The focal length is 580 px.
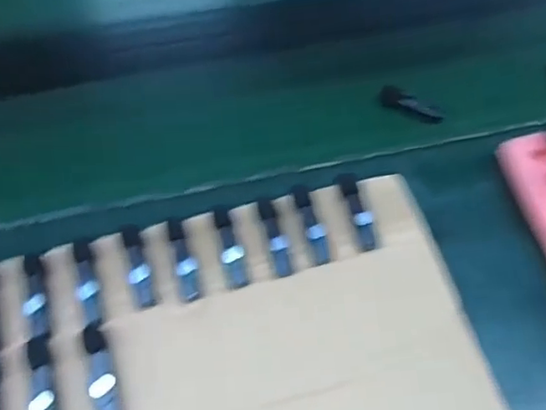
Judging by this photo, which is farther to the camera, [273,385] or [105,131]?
[105,131]

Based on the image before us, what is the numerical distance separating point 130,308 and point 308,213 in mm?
148

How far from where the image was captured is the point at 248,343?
0.413 m

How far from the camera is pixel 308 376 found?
40.6cm

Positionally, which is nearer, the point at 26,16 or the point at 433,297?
the point at 433,297

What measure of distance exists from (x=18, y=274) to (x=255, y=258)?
16.8 cm

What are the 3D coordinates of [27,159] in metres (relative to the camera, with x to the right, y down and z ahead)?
(-0.281, -0.052, 0.661)

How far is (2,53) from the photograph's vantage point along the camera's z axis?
44.33 inches

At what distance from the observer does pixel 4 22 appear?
1.094 metres

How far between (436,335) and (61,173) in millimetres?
470

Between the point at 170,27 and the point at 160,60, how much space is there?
0.261ft

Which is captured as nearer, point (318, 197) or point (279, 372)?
point (279, 372)

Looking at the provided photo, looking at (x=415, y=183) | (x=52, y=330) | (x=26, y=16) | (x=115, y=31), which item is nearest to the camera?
(x=52, y=330)

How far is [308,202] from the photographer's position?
1.470 feet

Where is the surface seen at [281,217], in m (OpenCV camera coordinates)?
(0.006, 0.009, 0.442)

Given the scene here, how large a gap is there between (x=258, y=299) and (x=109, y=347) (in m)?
0.108

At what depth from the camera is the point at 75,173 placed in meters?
0.686

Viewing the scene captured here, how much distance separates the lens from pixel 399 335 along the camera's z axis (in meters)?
0.409

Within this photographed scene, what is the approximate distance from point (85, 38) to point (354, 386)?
1.049 metres

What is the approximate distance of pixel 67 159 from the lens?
0.687 metres

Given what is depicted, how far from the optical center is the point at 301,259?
1.410 ft

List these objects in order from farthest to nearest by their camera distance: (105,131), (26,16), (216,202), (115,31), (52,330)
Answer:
(115,31)
(26,16)
(105,131)
(216,202)
(52,330)

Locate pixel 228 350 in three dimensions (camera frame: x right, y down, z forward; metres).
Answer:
(-0.031, 0.103, 0.411)
